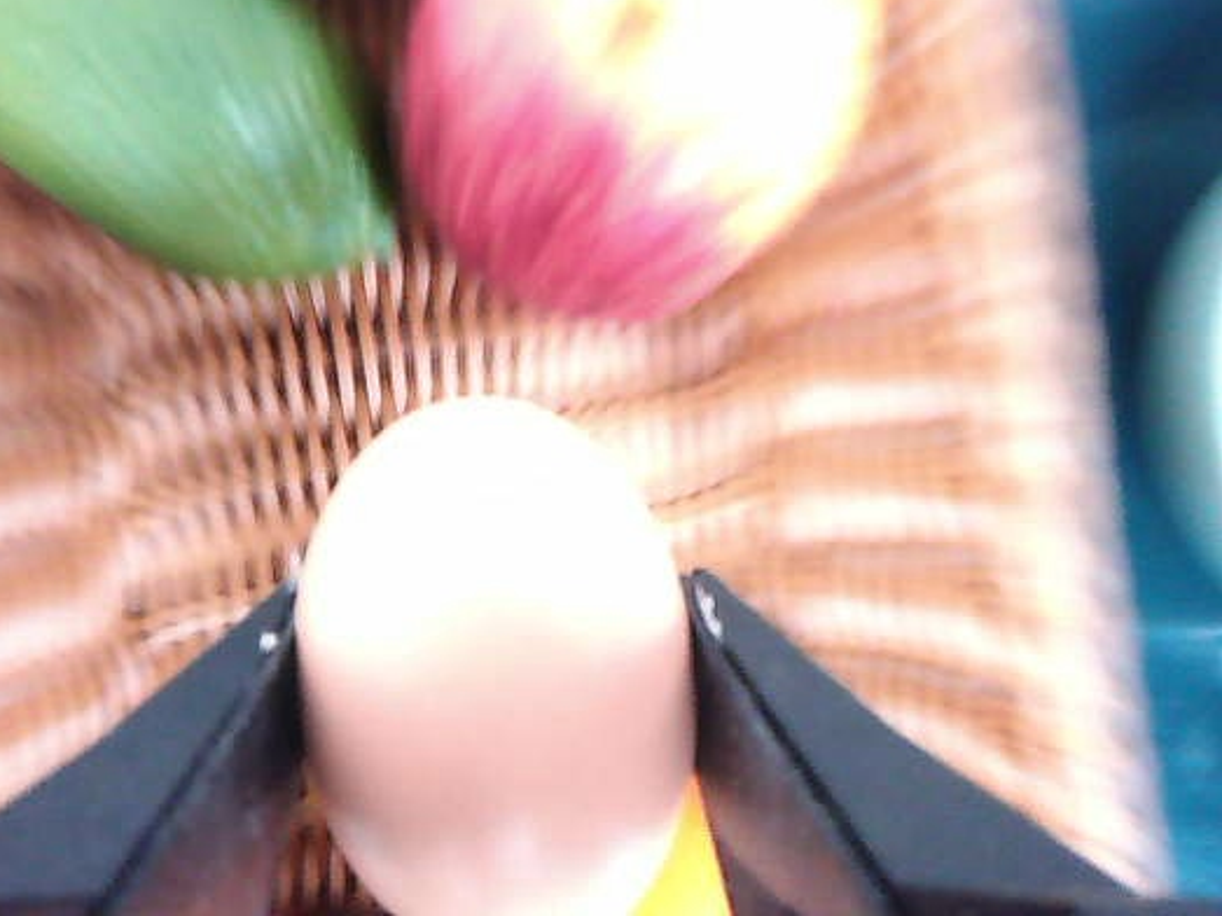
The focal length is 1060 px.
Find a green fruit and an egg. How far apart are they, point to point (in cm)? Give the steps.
Green fruit: pixel (106, 45), depth ≈ 16.4 cm
Egg: pixel (494, 634), depth ≈ 9.4 cm
Difference across the image ≈ 9.4 cm
Depth difference = 16.4 - 9.4 = 7.0 cm
Straight-line distance = √(difference across the image² + depth difference²) = √(9.4² + 7.0²) = 11.7 cm
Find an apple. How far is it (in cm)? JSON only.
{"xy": [646, 29], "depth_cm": 15.8}
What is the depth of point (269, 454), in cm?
21.9
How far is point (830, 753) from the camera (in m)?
0.085
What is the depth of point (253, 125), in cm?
17.2
